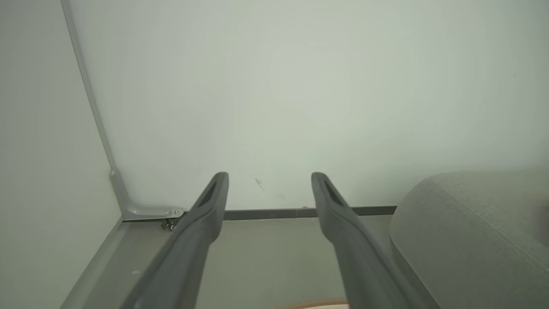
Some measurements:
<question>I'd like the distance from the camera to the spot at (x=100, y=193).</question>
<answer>about 64.3 cm</answer>
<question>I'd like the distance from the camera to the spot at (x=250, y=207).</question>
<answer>about 87.7 cm</answer>
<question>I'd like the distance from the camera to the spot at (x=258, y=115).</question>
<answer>about 69.8 cm</answer>
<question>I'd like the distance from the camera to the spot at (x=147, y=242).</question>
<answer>about 75.0 cm</answer>
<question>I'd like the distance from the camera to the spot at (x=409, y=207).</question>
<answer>about 60.7 cm</answer>
